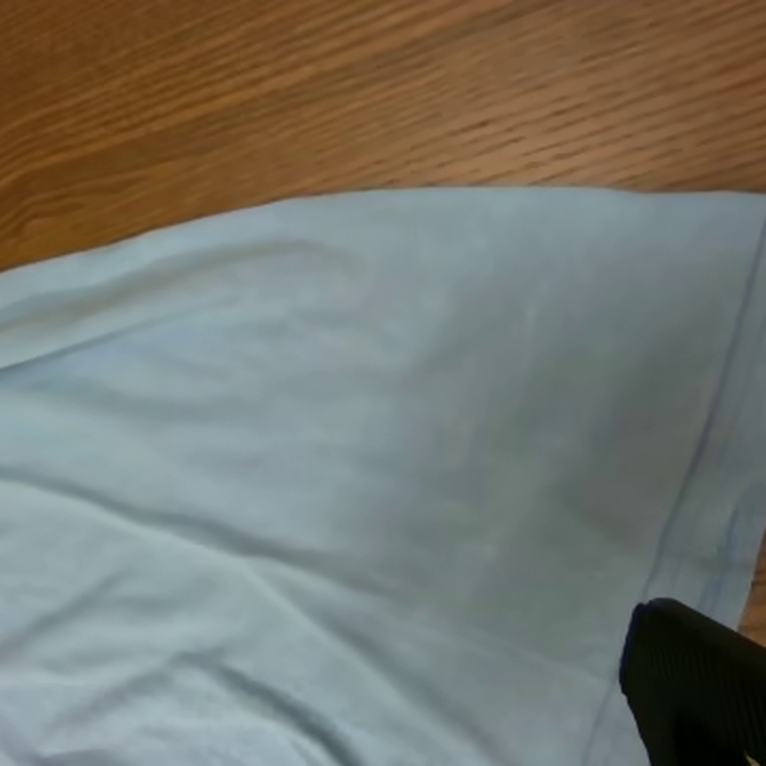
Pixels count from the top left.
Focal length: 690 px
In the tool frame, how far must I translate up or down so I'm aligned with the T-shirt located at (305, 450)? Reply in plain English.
The gripper should go 64 mm down.
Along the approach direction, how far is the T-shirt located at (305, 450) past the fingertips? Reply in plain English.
Estimated 160 mm.
